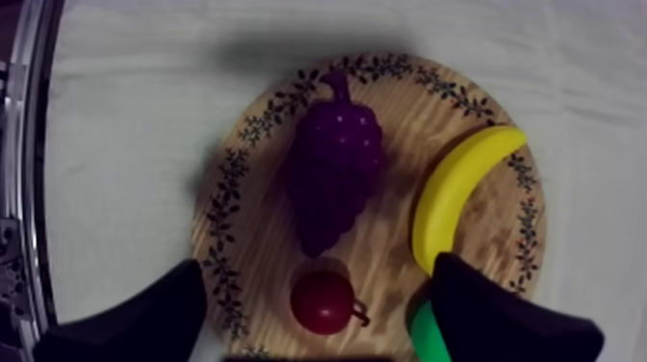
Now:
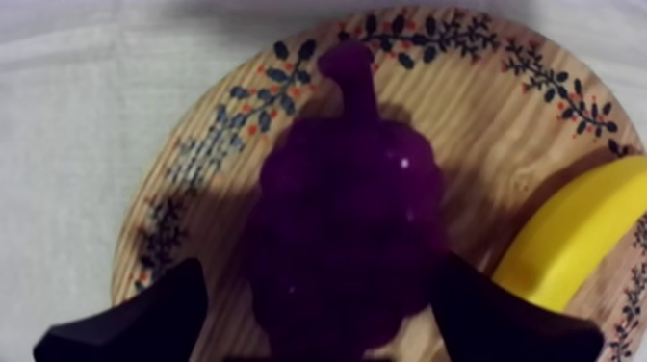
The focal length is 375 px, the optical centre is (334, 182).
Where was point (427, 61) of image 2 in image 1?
[373, 79]
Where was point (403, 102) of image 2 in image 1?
[362, 100]
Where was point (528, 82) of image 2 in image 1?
[430, 89]
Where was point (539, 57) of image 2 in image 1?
[437, 75]
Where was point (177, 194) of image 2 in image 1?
[244, 147]
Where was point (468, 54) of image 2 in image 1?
[395, 75]
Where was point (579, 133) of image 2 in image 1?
[465, 115]
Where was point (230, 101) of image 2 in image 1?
[275, 98]
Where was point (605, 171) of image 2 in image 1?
[478, 133]
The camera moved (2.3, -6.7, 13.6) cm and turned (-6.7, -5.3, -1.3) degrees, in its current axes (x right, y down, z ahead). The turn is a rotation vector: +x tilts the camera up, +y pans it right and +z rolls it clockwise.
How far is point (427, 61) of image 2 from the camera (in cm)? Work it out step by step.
In image 1: (373, 79)
Lens distortion: too large to triangulate
Depth ≈ 14.8 cm
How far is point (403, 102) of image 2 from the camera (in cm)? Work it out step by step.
In image 1: (362, 100)
Lens distortion: small
With the camera's turn undone = (362, 100) rotated by (6.7, 5.3, 1.3) degrees = (401, 52)
Shift in y = 52 - 102 = -50 px
Pixels from centre = 52 - 182 = -130 px
Depth = (focal length × move down - pixels from centre × move ahead) / shift = (375 × (-6.7) - (-130) × 13.6) / (-50) = (-2512.5 - (-1768)) / (-50) = -744.5 / (-50) = 14.9 cm
